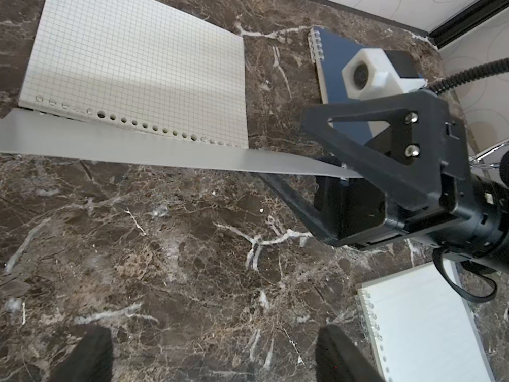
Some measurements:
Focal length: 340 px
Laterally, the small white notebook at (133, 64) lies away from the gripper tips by 7.6 centimetres to the left.
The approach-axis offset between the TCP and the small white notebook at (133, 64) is 26.4 centimetres.
